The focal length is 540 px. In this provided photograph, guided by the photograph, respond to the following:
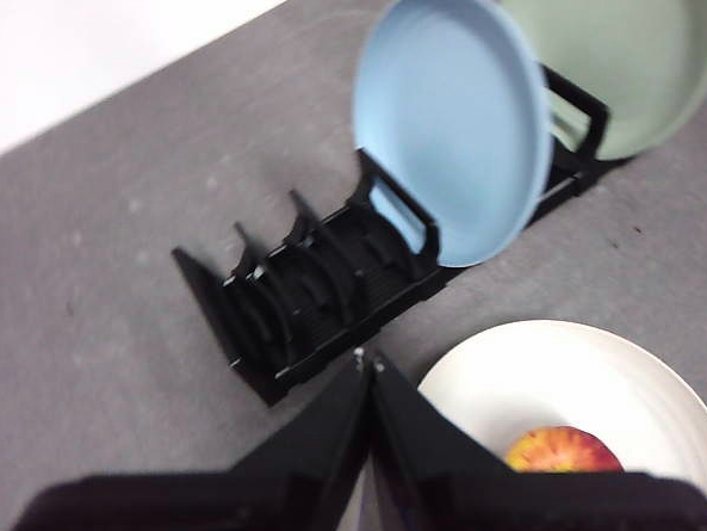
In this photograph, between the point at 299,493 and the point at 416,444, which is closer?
the point at 299,493

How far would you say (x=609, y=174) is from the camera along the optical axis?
476 millimetres

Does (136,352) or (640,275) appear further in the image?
(136,352)

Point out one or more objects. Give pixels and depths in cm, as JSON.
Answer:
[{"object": "table", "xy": [86, 316], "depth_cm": 49.9}]

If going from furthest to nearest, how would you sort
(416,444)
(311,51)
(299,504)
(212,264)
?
(311,51) → (212,264) → (416,444) → (299,504)

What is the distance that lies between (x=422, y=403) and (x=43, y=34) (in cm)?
66.7

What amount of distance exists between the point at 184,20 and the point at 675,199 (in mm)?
577

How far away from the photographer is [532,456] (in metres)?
0.30

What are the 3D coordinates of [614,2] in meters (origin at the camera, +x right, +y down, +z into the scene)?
(0.206, -0.207, 0.421)

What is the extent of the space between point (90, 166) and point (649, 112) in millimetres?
559

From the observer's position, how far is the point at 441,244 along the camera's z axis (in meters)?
0.43

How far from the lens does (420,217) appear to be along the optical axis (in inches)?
15.77

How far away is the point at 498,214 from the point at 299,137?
268 mm

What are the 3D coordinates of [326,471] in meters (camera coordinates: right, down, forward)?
(-0.004, 0.030, 0.079)

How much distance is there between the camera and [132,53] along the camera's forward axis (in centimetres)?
66.0

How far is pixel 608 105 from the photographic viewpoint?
0.45 meters

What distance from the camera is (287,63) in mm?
649

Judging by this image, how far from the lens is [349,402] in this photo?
0.335 feet
